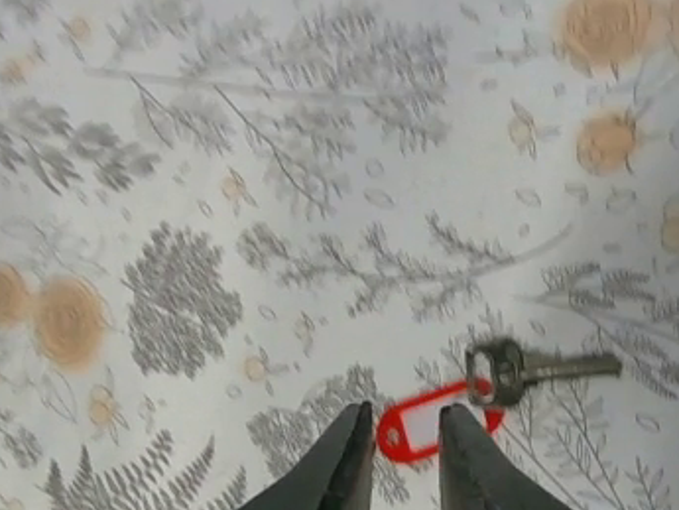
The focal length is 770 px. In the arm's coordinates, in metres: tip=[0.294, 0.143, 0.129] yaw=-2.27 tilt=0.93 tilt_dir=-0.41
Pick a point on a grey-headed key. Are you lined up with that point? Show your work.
Grey-headed key: pixel (496, 361)
Going straight down, the gripper lands at: (540, 375)
Error right in the picture ~ -0.014 m
Error up in the picture ~ 0.005 m
Picture right, in the arm's axes = (cos(yaw), sin(yaw)) = (cos(-2.27), sin(-2.27)) = (-0.644, -0.765)
Picture up, in the arm's axes = (-sin(yaw), cos(yaw)) = (0.765, -0.644)
Move = error right * picture right + error up * picture up = -0.014 * (-0.644, -0.765) + 0.005 * (0.765, -0.644) = (0.013, 0.007) m
Goal = tip + move = (0.294, 0.143) + (0.013, 0.007) = (0.307, 0.150) m
Length of the move = sqrt(0.013**2 + 0.007**2) = 0.015 m
Lined up (within 0.02 m)? 0.015 < 0.02, so yes
